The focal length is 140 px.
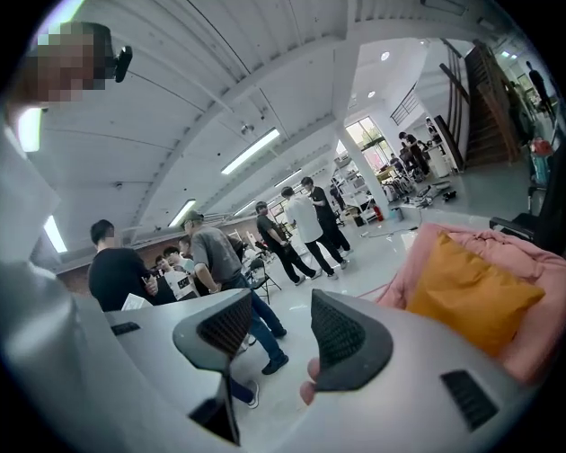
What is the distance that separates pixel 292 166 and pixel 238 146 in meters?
2.559

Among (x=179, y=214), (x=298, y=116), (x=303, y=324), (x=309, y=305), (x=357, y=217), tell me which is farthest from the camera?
(x=357, y=217)

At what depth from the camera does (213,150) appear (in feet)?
6.762

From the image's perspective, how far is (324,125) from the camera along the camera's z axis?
2671 millimetres

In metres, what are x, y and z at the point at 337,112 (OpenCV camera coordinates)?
(1.215, -2.526, 2.348)

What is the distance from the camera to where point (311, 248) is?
2048mm

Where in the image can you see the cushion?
(471, 288)

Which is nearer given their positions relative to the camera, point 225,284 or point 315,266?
point 225,284

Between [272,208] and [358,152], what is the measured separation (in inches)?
124.12

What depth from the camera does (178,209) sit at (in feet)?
10.455

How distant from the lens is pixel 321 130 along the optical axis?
291.7cm

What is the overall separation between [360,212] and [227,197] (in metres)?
4.381

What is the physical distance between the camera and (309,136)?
2.857 metres

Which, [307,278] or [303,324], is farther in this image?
[307,278]

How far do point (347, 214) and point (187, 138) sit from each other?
18.361 ft

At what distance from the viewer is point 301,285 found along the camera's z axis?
2391 millimetres

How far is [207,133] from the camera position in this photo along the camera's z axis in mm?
1630

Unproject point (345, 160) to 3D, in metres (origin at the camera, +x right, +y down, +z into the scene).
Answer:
(1.754, -1.849, 3.366)
